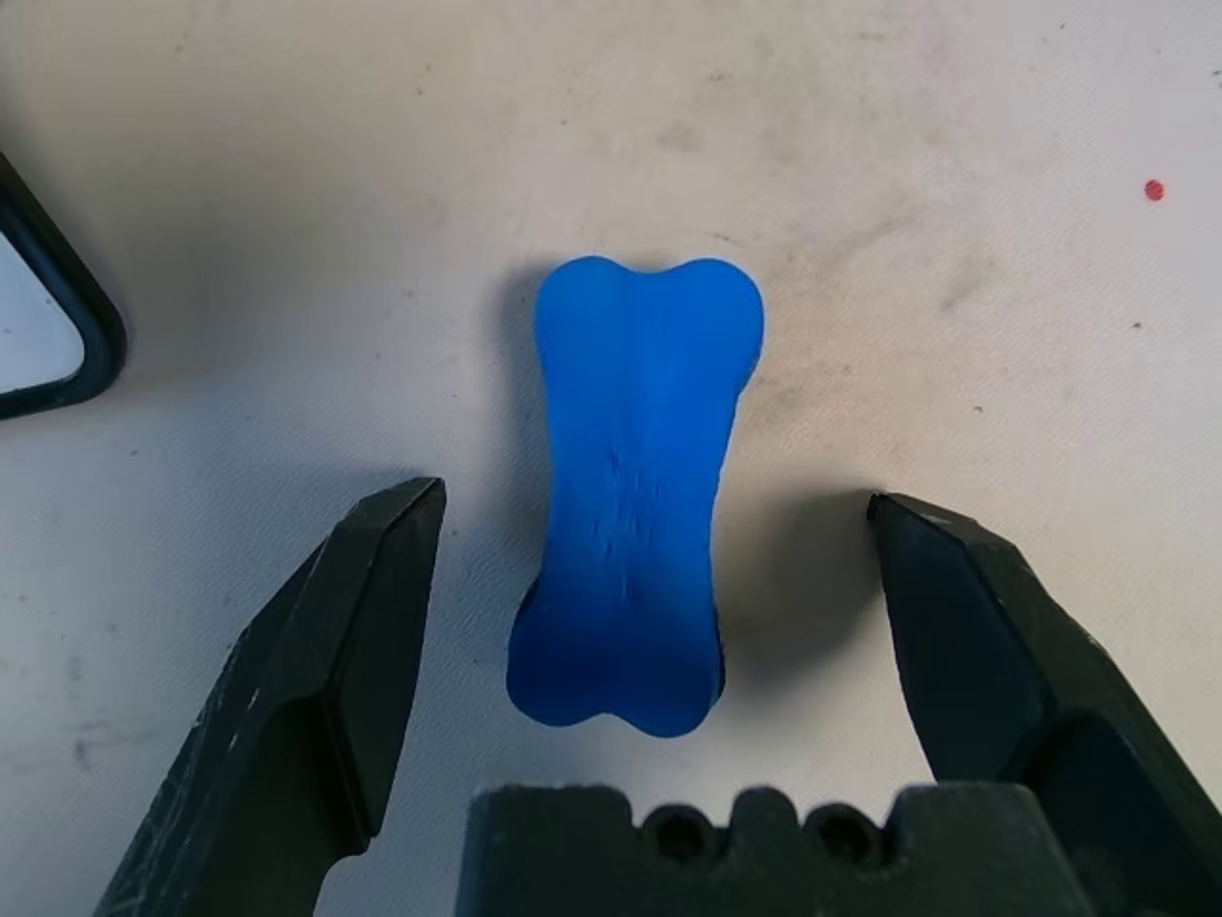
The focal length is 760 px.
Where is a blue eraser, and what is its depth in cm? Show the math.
Location: (646, 354)
Opposite edges: (618, 716), (653, 274)
Span in the image = √((653 - 618)² + (716 - 274)²) = 443 px
Physical span ≈ 7.0 cm
Depth = focal length · physical span / span in the image = 760 · 7.0 / 443 = 12.0 cm
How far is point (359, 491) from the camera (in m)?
0.133
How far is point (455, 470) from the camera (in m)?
0.131
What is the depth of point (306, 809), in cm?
7.6
